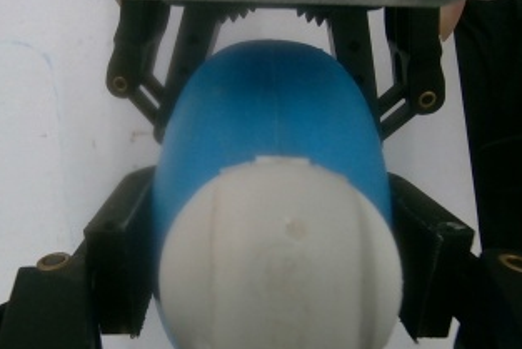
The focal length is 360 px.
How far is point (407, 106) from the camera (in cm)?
11.3
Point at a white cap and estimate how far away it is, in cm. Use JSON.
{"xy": [281, 273], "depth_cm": 5.6}
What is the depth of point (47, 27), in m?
0.276
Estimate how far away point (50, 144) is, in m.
0.275
